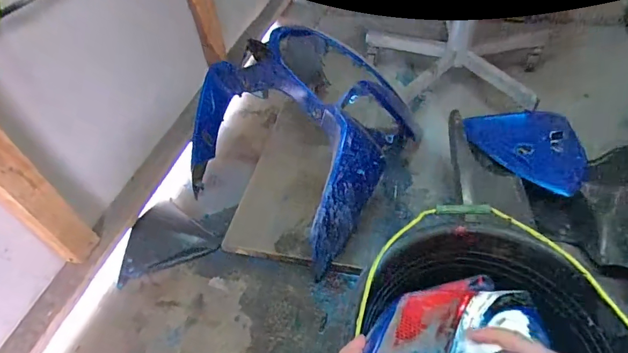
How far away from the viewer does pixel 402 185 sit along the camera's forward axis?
0.905m

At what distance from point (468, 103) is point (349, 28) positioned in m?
0.687

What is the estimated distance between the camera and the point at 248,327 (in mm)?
747

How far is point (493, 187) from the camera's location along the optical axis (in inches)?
30.04

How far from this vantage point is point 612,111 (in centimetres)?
107.5

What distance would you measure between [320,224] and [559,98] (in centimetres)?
87.7

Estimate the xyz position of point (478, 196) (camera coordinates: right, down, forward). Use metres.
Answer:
(0.312, 0.037, 0.751)

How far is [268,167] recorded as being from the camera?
1.025m

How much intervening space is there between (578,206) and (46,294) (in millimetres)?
999

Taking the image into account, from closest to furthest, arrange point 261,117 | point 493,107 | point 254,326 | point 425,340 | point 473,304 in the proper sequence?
point 425,340, point 473,304, point 254,326, point 493,107, point 261,117

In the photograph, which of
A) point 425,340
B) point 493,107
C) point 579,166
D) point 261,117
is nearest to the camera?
point 425,340

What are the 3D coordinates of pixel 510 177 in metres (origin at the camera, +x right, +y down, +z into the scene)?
(0.388, 0.002, 0.780)

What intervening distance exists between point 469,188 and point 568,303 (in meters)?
0.286

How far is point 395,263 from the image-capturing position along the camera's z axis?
531 millimetres

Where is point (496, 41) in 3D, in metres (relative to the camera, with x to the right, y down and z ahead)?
(0.508, -0.375, 1.100)

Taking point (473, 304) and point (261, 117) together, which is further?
point (261, 117)

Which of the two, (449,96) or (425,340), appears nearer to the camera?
(425,340)

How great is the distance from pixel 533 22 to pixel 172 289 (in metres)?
1.172

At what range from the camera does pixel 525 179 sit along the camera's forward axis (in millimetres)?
826

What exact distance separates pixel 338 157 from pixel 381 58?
66.9 centimetres

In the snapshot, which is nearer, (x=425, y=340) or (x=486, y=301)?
(x=425, y=340)

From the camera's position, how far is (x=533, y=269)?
0.534 meters

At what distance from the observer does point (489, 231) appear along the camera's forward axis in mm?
544
